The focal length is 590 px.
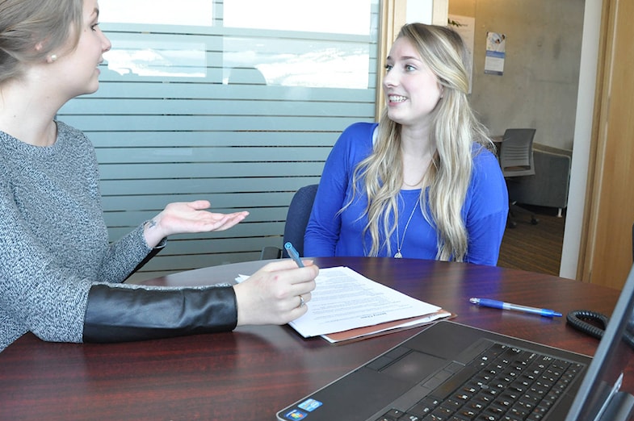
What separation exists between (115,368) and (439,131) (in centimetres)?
146

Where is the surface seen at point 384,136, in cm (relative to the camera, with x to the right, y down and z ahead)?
(24, -27, 215)

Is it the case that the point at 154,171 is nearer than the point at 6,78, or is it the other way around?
the point at 6,78

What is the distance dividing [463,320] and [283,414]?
0.54 m

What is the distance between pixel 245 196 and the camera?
3.08 m

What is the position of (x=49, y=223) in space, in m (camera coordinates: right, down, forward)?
(-0.58, 0.03, 1.25)

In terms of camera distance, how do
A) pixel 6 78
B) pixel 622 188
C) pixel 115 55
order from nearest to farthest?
pixel 6 78 → pixel 115 55 → pixel 622 188

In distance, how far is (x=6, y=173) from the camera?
3.77ft

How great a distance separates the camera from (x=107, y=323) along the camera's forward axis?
97 cm

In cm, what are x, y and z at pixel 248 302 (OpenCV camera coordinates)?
(-12, 16, 102)

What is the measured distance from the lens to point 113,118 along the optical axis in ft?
9.11

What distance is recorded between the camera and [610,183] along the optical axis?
3728 mm

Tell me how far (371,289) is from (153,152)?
1.89 meters

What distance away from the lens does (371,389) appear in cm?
78

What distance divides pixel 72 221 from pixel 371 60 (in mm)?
2283

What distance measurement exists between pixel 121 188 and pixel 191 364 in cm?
211

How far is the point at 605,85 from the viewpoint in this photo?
12.3 feet

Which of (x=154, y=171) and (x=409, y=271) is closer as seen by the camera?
(x=409, y=271)

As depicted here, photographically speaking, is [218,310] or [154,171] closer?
[218,310]

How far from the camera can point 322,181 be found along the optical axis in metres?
2.16

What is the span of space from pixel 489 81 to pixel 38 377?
27.0 ft

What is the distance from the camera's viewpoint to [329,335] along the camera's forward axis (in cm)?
103

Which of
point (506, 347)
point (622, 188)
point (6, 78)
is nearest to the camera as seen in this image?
point (506, 347)
